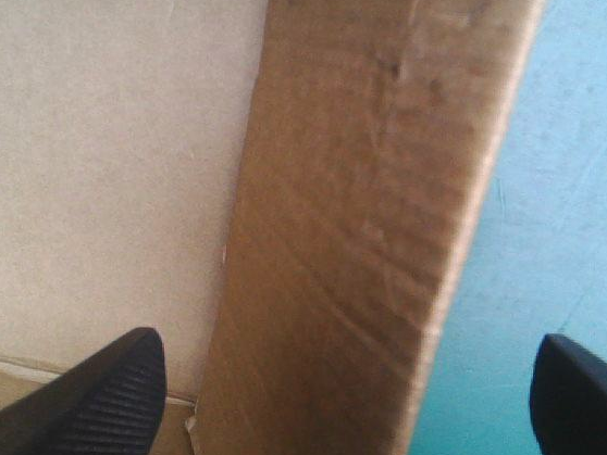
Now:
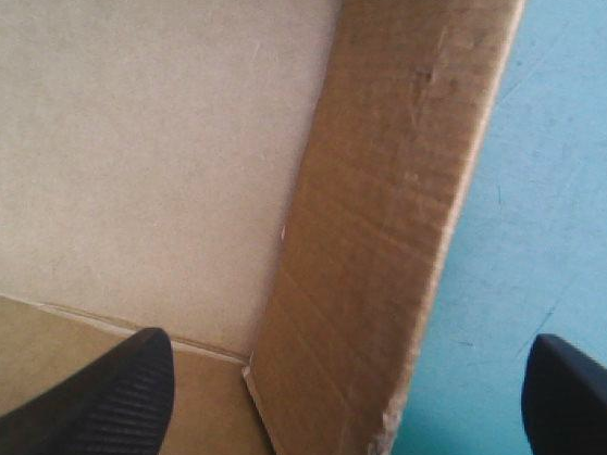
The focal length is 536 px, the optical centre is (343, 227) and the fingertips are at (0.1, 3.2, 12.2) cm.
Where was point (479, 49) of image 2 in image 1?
[479, 29]
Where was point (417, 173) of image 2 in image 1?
[381, 226]
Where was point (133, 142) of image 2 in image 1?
[20, 142]
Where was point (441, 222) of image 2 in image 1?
[421, 316]
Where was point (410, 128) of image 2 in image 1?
[370, 152]
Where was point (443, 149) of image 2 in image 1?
[421, 197]
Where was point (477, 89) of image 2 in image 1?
[476, 102]
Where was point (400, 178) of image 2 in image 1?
[358, 229]
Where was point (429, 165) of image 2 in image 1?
[399, 218]
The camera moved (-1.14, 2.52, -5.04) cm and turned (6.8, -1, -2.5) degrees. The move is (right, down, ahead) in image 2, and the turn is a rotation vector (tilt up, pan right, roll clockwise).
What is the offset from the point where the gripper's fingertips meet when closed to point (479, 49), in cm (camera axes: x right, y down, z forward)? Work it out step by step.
Match in image 1: (479, 29)
Lens distortion: small
Corrected for the turn = (479, 29) rotated by (-6.8, 1, 2.5) degrees = (491, 104)
Shift in y = 104 - 49 = 55 px
Pixels from centre = 104 - 227 = -123 px
Depth = (focal length × move down - pixels from centre × move ahead) / shift = (536 × 2.52 - (-123) × (-5.04)) / 55 = (1350.72 - 619.92) / 55 = 730.8 / 55 = 13.3 cm
Right of the camera = (x - centre x) × depth / focal length = (479 - 343) × 13.3 / 536 = 3.4 cm
Down from the camera = (y - centre y) × depth / focal length = (49 - 227) × 13.3 / 536 = -4.4 cm
Offset = (right, down, depth) - fingertips = (3.4, -4.4, 13.3) - (0.1, 3.2, 12.2) = (3.3, -7.6, 1.1) cm
Between the fingers? no
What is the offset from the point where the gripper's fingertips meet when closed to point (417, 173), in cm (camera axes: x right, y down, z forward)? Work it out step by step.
Match in image 1: (381, 226)
Lens distortion: small
Corrected for the turn = (381, 226) rotated by (-6.8, 1, 2.5) degrees = (389, 292)
Shift in y = 292 - 173 = 119 px
Pixels from centre = 292 - 227 = 65 px
Depth = (focal length × move down - pixels from centre × move ahead) / shift = (536 × 2.52 - 65 × (-5.04)) / 119 = (1350.72 - (-327.6)) / 119 = 1678.32 / 119 = 14.1 cm
Right of the camera = (x - centre x) × depth / focal length = (417 - 343) × 14.1 / 536 = 1.9 cm
Down from the camera = (y - centre y) × depth / focal length = (173 - 227) × 14.1 / 536 = -1.4 cm
Offset = (right, down, depth) - fingertips = (1.9, -1.4, 14.1) - (0.1, 3.2, 12.2) = (1.8, -4.6, 1.9) cm
Between the fingers? no
